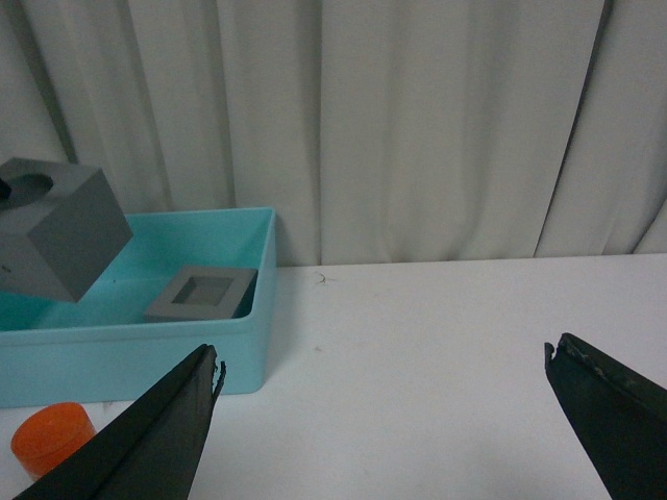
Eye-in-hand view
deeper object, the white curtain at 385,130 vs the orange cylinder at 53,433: white curtain
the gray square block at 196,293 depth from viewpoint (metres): 0.447
